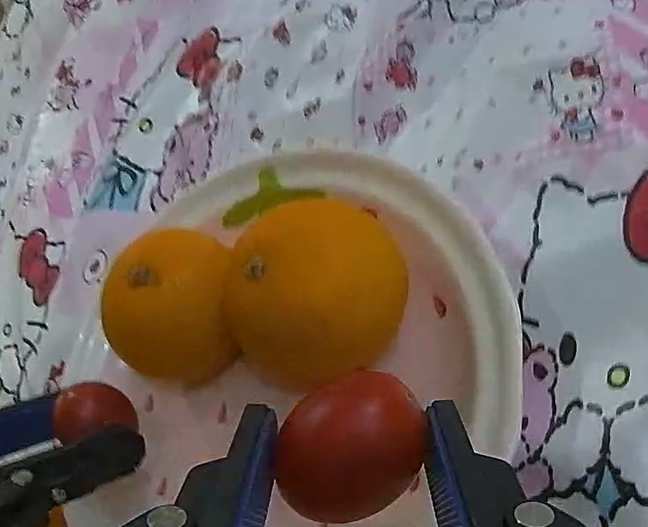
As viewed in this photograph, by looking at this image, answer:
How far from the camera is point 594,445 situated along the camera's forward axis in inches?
4.95

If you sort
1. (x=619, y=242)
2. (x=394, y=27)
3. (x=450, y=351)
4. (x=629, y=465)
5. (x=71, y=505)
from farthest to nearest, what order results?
1. (x=394, y=27)
2. (x=71, y=505)
3. (x=450, y=351)
4. (x=619, y=242)
5. (x=629, y=465)

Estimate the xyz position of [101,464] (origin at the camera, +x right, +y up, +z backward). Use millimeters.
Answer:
(-73, -64, -153)

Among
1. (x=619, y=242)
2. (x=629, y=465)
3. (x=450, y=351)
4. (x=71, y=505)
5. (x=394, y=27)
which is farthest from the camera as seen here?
(x=394, y=27)

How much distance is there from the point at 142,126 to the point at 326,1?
13.0 cm

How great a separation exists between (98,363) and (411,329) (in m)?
0.147

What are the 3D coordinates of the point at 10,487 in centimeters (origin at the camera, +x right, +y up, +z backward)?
(-9.0, -6.2, -12.1)

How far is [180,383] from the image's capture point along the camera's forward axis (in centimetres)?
22.3

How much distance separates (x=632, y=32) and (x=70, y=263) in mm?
298

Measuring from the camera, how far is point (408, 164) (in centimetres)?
20.6

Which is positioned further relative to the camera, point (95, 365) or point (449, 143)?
point (95, 365)

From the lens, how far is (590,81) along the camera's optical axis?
170mm

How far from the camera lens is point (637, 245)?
140 mm

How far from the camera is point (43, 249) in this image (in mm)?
291

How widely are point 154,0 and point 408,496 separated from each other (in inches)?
14.78

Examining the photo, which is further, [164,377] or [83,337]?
[83,337]

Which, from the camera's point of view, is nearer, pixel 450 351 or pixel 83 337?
pixel 450 351

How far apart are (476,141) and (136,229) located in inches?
6.87

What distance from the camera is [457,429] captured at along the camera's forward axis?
100 mm

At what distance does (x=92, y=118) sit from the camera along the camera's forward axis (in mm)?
326

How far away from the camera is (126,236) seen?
265 millimetres

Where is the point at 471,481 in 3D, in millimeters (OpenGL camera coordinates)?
(25, -38, -84)

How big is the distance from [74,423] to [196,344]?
5.4 cm
